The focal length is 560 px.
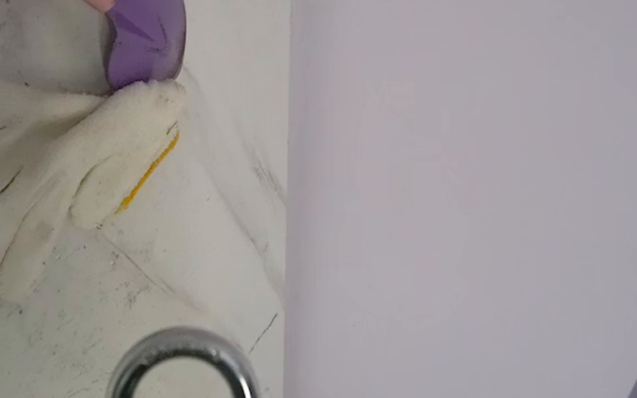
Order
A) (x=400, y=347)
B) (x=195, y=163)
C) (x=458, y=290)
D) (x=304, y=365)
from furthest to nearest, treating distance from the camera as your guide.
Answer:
(x=304, y=365) > (x=400, y=347) > (x=458, y=290) > (x=195, y=163)

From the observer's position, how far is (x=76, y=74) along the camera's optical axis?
28.9 cm

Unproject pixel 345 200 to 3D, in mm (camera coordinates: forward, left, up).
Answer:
(635, -23, -1)

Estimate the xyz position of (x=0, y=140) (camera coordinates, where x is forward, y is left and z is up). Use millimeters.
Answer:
(240, 151, 26)

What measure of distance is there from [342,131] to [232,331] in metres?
0.226

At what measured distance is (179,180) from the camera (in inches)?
16.48

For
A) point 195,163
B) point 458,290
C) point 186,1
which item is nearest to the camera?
point 186,1

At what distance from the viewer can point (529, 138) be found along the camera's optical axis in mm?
534

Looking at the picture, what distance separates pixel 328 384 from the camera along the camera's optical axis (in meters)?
0.793

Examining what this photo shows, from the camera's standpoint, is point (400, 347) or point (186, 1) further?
point (400, 347)

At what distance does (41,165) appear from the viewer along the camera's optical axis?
0.836ft

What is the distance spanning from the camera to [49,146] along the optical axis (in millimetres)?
257

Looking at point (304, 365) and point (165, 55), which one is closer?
point (165, 55)

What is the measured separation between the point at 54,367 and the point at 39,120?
6.27 inches

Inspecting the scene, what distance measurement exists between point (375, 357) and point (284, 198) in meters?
0.235

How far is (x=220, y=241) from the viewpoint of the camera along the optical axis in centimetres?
50.9

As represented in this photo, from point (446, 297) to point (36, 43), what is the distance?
504mm

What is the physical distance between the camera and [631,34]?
0.473m

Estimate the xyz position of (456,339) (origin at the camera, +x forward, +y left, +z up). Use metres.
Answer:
(0.669, -0.142, -0.145)

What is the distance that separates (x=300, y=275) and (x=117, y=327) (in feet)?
1.136

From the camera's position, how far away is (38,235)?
28.1 cm

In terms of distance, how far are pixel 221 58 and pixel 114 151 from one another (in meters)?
0.160
